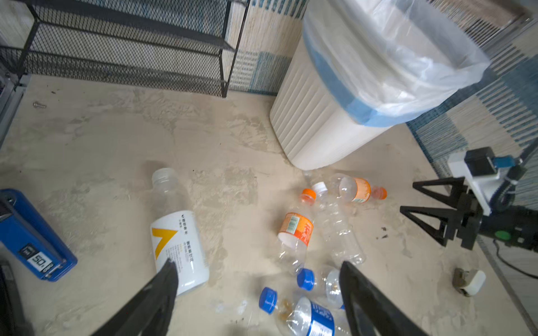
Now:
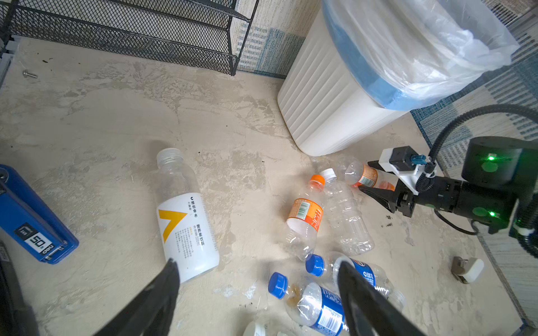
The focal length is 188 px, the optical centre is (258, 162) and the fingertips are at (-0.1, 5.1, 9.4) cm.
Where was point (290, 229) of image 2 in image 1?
[282, 243]
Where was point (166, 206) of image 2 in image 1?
[159, 224]
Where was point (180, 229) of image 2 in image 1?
[171, 246]
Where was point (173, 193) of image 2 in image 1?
[166, 212]
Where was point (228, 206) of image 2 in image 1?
[221, 222]
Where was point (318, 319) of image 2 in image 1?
[308, 334]
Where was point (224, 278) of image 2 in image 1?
[216, 294]
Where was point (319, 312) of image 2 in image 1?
[308, 327]
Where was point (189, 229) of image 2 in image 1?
[179, 246]
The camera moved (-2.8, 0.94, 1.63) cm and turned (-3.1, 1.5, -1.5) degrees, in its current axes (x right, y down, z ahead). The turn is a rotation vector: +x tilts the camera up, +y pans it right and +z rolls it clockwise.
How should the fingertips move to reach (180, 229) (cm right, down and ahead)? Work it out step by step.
Same point in image 1: (171, 246)
Lens distortion: small
With the camera's turn undone = (171, 246) rotated by (3.1, -1.5, 1.5) degrees = (165, 233)
Parallax in x = 165 - 180 = -15 px
Pixels from centre = 165 - 258 = -93 px
Depth = (focal length * move right - pixels from centre * move ahead) / parallax = (188 * (-2.8) - (-93) * 1.63) / (-15) = (-526.4 - (-151.59)) / (-15) = -374.81 / (-15) = 25.0 cm
Right of the camera: about -10.3 cm
Down from the camera: about 8.3 cm
Offset = (right, down, depth) - fingertips = (-10.3, 8.3, 25.0) - (-0.1, 5.1, 9.4) = (-10.2, 3.2, 15.6) cm
Would closing now pinch that exact spot? no
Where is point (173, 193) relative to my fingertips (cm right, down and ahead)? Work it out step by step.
Same point in image 1: (166, 212)
Lens distortion: small
With the camera's turn undone = (166, 212) rotated by (3.1, -1.5, 1.5) degrees = (160, 199)
Parallax in x = 160 - 173 = -13 px
Pixels from centre = 160 - 258 = -98 px
Depth = (focal length * move right - pixels from centre * move ahead) / parallax = (188 * (-2.8) - (-98) * 1.63) / (-13) = (-526.4 - (-159.74)) / (-13) = -366.66 / (-13) = 28.2 cm
Right of the camera: about -12.7 cm
Down from the camera: about 4.4 cm
Offset = (right, down, depth) - fingertips = (-12.7, 4.4, 28.2) - (-0.1, 5.1, 9.4) = (-12.6, -0.7, 18.8) cm
Would closing now pinch that exact spot? no
